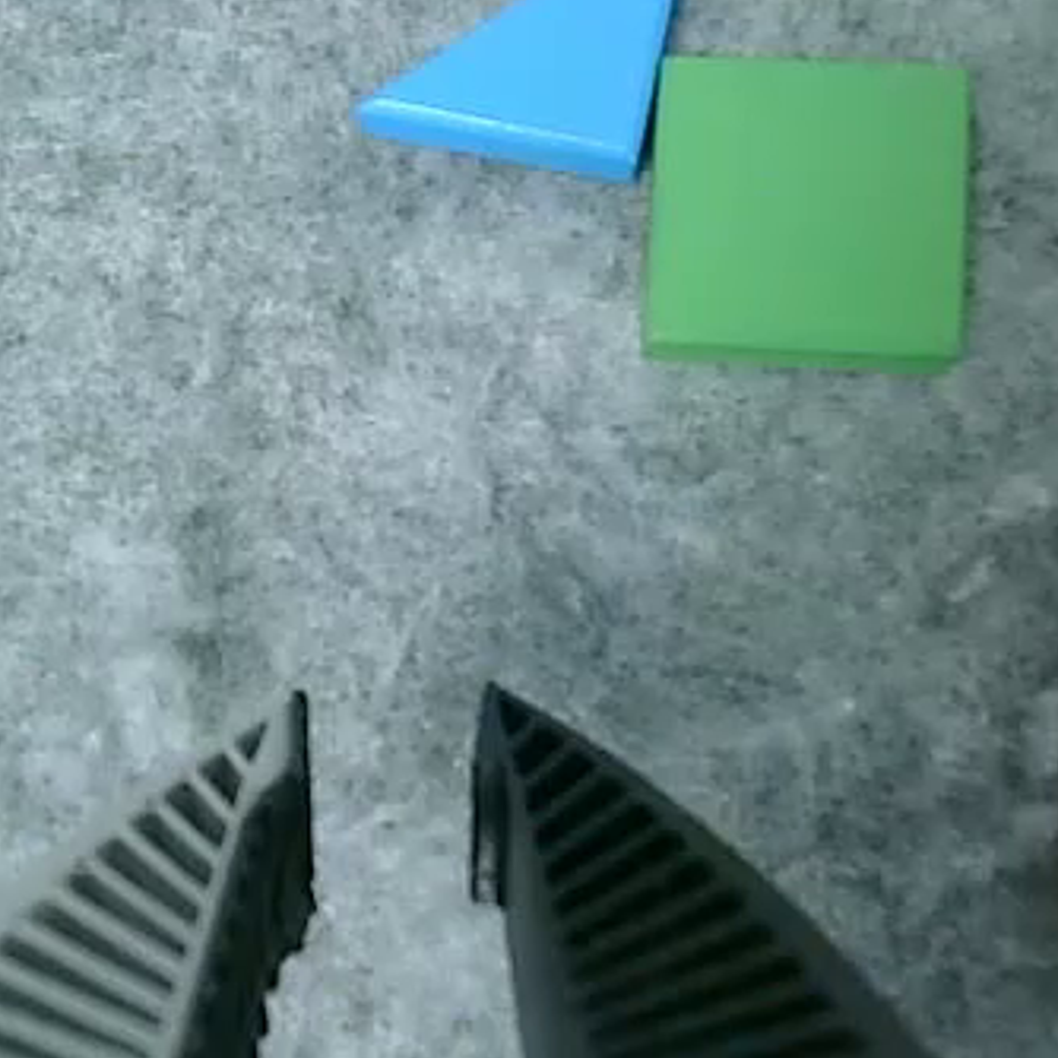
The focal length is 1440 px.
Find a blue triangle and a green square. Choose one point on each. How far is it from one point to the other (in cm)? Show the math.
Blue triangle: pixel (549, 83), depth ≈ 14.6 cm
Green square: pixel (809, 178), depth ≈ 14.3 cm
Gap across the image ≈ 2.7 cm
Depth gap = 14.6 - 14.3 = 0.3 cm
Distance = √(gap across the image² + depth gap²) = √(2.7² + 0.3²) = 2.7 cm
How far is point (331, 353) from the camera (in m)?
0.151
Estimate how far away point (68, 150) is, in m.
0.154
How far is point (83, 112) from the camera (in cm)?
15.4
